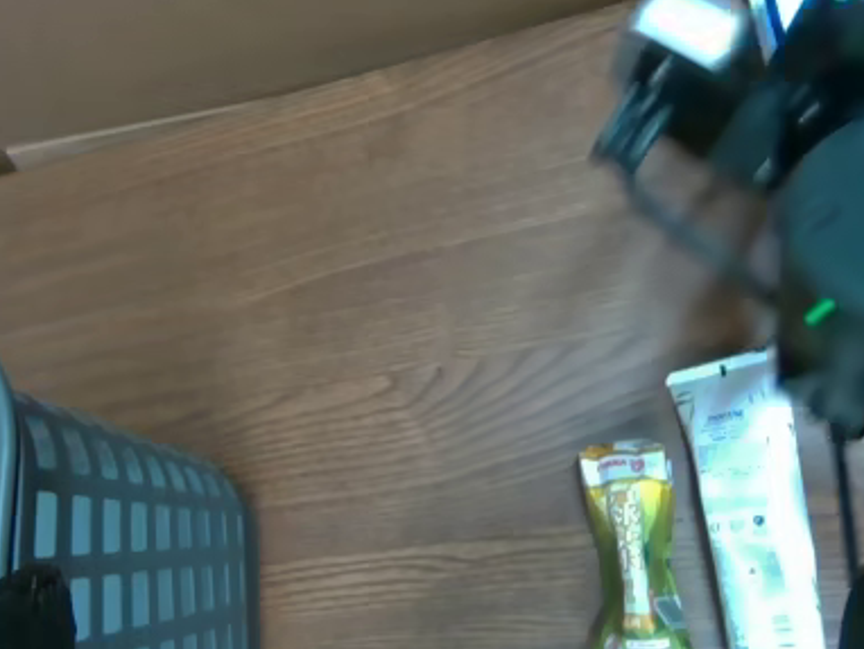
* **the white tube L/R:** Right
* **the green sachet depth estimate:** 41 centimetres
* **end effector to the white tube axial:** 25 centimetres
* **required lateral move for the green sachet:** Right
